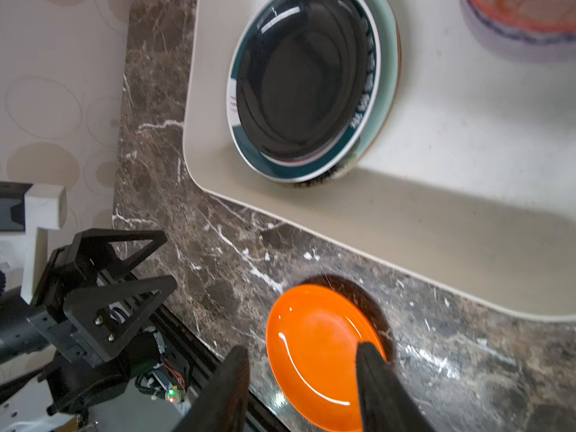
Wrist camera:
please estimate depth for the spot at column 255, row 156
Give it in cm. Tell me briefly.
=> 29.0cm from the camera.
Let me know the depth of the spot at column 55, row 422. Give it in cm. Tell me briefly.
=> The depth is 35.9cm.
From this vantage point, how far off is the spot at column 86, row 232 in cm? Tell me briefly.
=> Estimated at 30.0cm.
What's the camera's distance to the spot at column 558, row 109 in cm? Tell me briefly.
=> Around 16.6cm.
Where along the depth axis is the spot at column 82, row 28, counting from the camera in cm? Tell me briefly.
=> I'd estimate 50.8cm.
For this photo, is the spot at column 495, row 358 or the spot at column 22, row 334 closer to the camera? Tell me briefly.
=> I'd say the spot at column 495, row 358.
